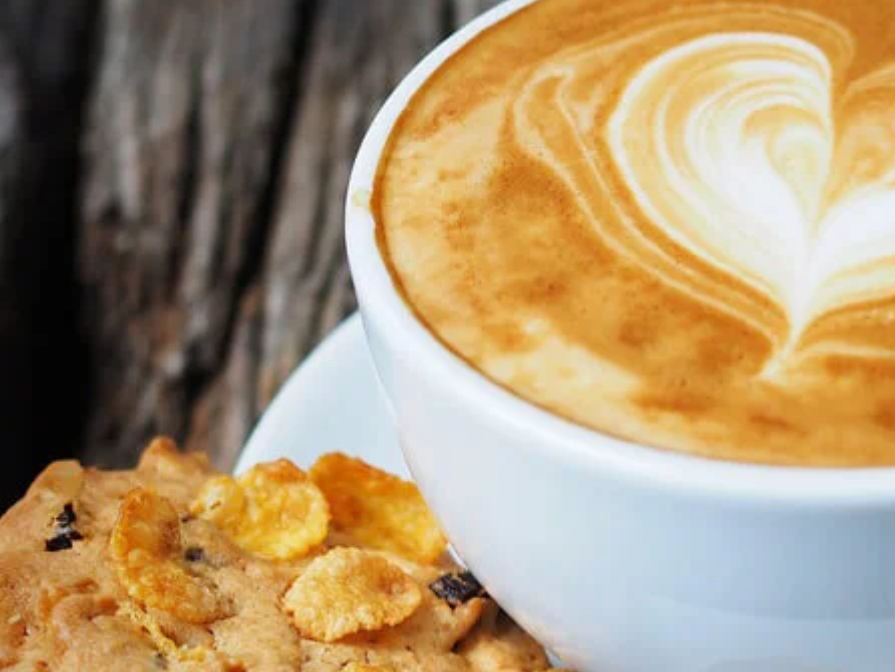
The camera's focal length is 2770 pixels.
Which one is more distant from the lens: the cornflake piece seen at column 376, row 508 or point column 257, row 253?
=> It would be point column 257, row 253.
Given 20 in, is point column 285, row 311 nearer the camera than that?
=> Yes
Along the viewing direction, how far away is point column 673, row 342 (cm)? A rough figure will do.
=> About 28 cm.
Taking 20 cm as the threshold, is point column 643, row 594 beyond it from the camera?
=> Yes
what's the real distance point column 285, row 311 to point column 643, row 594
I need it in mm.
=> ~152 mm
